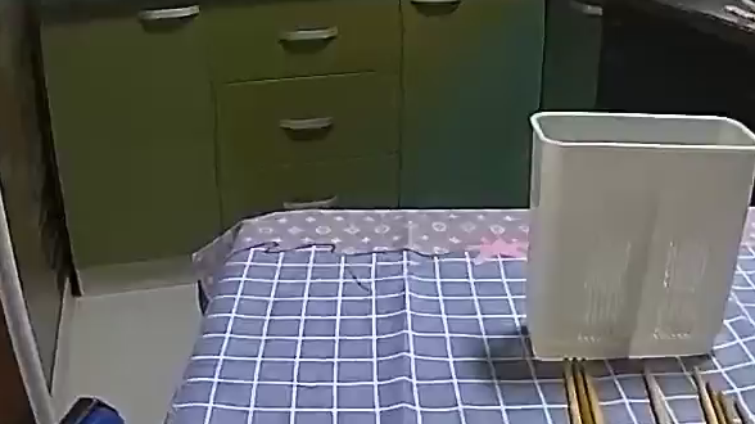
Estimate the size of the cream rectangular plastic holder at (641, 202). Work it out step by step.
Real span ~ 16.6 cm
Edge pixels: (639, 357), (648, 114)
Apparent span = sqrt((648 - 639)**2 + (357 - 114)**2) = 243 px
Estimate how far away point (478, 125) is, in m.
2.103
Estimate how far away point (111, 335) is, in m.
1.755
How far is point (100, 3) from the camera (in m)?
1.645
